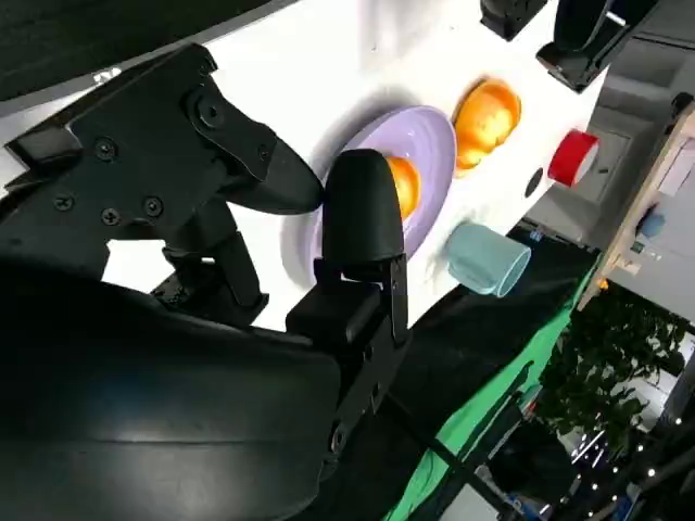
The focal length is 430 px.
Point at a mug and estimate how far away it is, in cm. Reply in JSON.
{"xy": [488, 259], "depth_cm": 55.3}
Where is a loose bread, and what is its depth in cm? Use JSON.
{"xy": [488, 118], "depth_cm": 41.5}
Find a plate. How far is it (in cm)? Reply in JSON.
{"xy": [431, 144], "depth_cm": 40.2}
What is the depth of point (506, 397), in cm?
116.2
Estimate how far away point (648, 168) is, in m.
1.706
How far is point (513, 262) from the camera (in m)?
0.541
